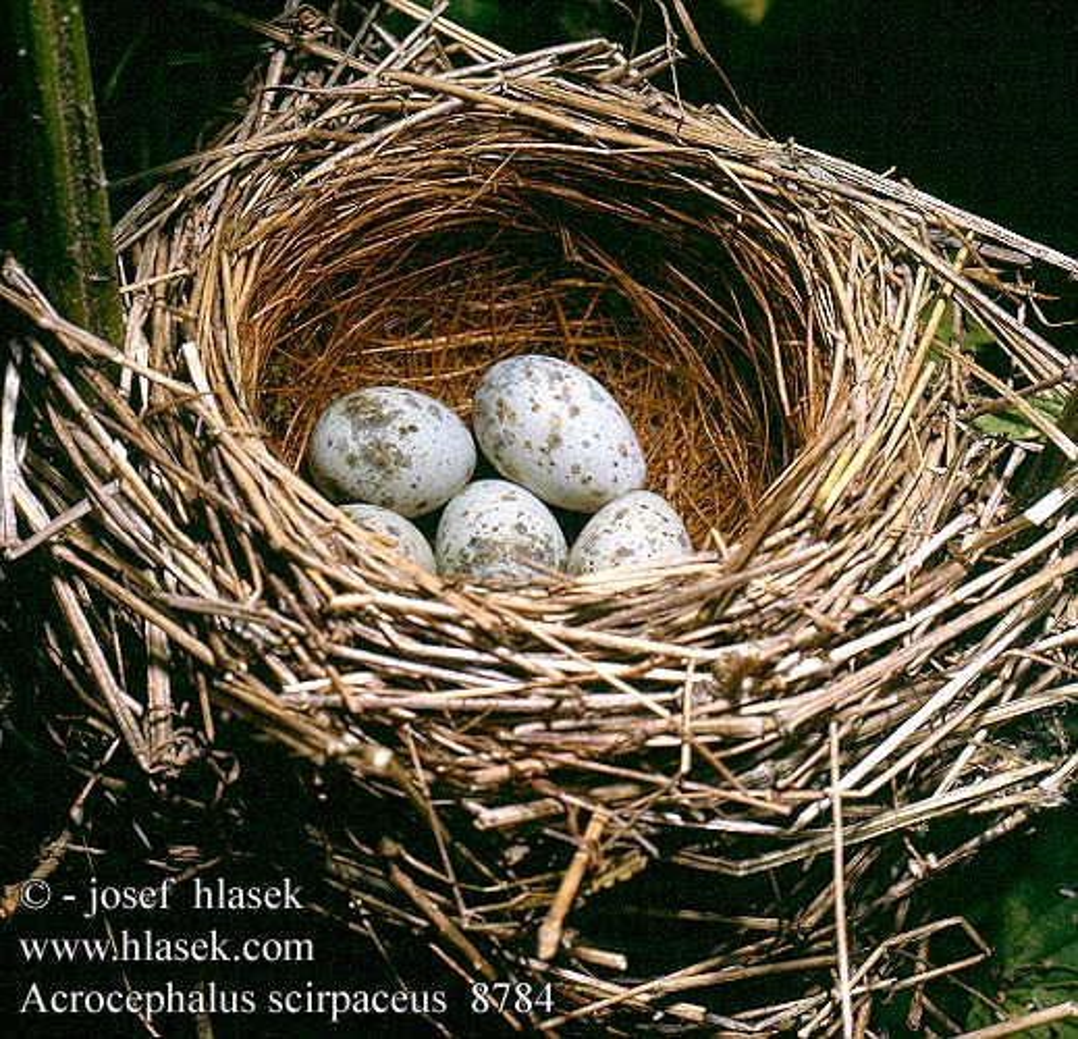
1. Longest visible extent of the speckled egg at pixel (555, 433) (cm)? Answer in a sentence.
Lengthwise, the speckled egg at pixel (555, 433) comes in at around 1.8 centimetres.
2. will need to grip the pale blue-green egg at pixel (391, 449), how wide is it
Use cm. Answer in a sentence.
The span of the pale blue-green egg at pixel (391, 449) from edge to edge is 1.2 centimetres.
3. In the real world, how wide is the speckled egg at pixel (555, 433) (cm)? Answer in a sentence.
A gripper closing on the speckled egg at pixel (555, 433) needs an opening of about 1.3 centimetres.
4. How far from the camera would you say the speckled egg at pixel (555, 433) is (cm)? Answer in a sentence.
The speckled egg at pixel (555, 433) sits 18.5 centimetres from the camera.
